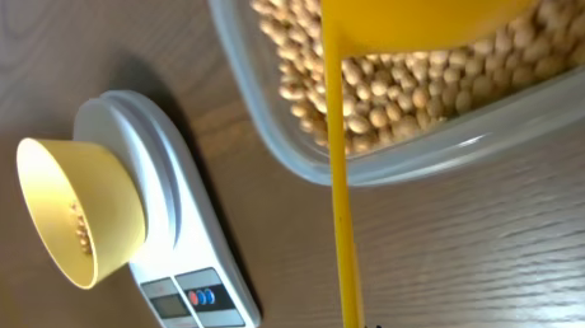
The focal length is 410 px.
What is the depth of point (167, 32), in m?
0.30
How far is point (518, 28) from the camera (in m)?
0.13
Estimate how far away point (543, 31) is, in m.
0.12
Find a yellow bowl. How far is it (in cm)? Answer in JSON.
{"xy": [71, 172], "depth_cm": 27.2}
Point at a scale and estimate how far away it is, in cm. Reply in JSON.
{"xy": [182, 265], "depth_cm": 34.1}
